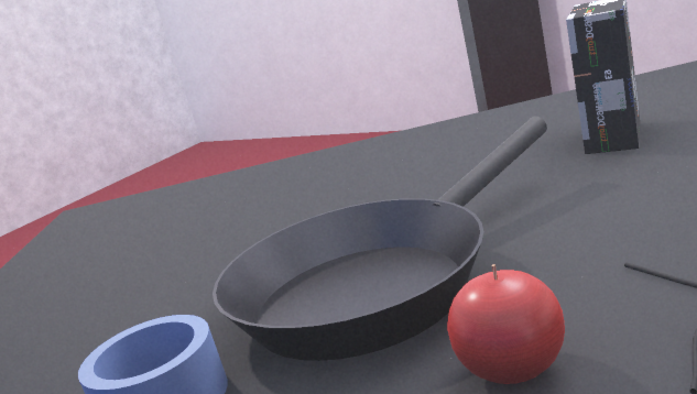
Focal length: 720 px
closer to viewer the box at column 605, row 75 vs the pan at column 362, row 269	The pan.
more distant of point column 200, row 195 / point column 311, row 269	Point column 200, row 195.
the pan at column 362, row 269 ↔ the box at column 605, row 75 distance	362 millimeters.
